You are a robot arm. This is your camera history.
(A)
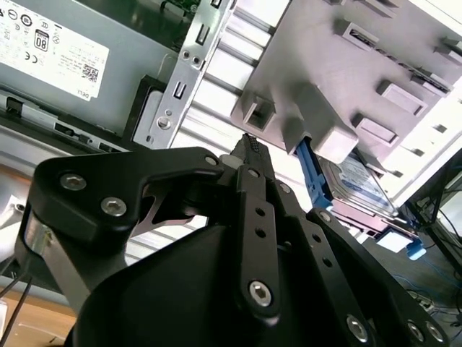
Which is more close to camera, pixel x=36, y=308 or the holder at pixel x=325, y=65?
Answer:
The holder at pixel x=325, y=65 is the nearer one.
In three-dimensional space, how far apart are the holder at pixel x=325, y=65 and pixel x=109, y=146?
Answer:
They're about 25.3 cm apart.
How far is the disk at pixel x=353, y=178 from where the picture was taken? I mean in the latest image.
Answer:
Its depth is about 29.9 cm.
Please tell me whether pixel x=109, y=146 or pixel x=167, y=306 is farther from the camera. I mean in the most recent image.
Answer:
Farther: pixel x=109, y=146
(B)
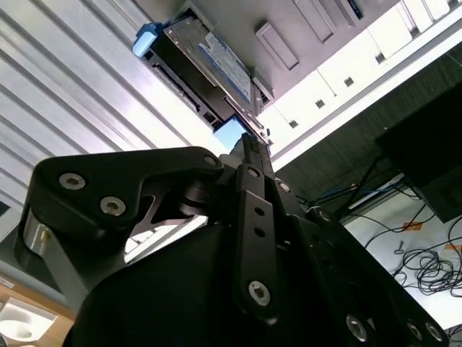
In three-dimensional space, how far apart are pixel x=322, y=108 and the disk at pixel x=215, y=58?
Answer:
It comes to 17.5 cm.
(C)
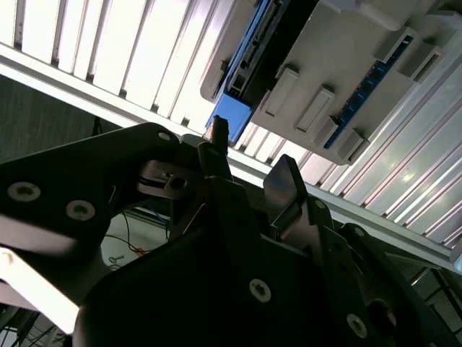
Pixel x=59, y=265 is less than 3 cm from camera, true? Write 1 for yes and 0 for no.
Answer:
0
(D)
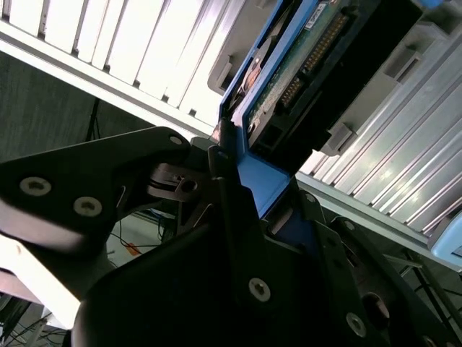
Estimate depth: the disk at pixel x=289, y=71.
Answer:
Its depth is about 12.0 cm.
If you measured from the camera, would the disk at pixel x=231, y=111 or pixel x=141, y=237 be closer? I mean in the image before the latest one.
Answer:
Looks like the disk at pixel x=231, y=111.
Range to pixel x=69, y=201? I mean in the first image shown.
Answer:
That's 6.9 cm.
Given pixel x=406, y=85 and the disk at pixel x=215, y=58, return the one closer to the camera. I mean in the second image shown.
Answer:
The disk at pixel x=215, y=58 is closest.
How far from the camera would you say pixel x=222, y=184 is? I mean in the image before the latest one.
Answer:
Approximately 9.2 cm.
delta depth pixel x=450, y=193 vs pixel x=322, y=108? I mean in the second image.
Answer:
By about 58.5 cm.
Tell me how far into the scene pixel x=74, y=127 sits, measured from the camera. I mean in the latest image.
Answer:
About 121.1 cm.
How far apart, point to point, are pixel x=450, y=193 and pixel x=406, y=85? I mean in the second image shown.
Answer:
43.7 cm
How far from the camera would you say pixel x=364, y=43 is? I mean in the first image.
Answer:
It's about 29.4 cm away.
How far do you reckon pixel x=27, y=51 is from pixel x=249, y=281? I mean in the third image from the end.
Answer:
That's roughly 38.3 cm.
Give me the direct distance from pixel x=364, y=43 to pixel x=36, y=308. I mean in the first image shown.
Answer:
It's about 101.9 cm.
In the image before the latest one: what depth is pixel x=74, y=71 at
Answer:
Approximately 32.1 cm.
